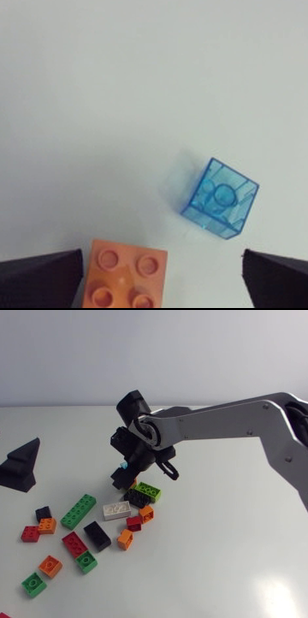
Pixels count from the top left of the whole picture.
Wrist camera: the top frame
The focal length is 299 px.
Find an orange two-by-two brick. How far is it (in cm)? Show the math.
Pixel: (125, 281)
Edge pixels: (85, 276), (163, 288)
Span in the image = sqrt((163 - 85)**2 + (288 - 276)**2) = 79 px
True span ~ 3.1 cm
Distance = focal length * true span / span in the image = 299 * 3.1 / 79 = 11.7 cm
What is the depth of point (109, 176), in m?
0.168
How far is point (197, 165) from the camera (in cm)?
18.2
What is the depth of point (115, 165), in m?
0.171
